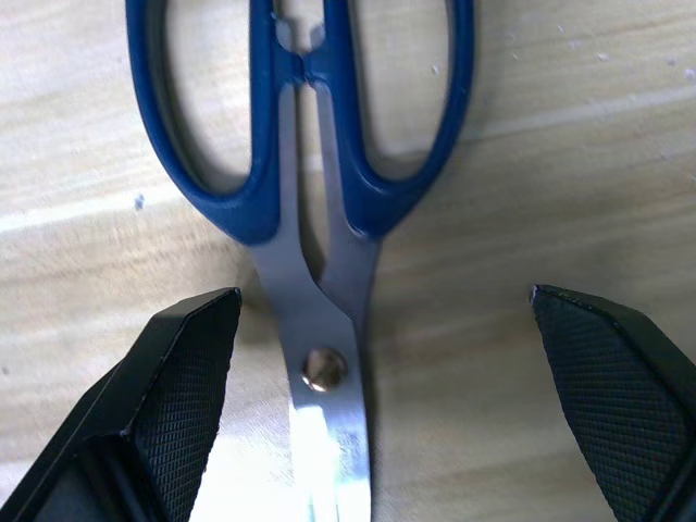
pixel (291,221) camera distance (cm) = 10.3
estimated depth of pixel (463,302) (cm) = 10.4
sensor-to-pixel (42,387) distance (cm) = 11.1
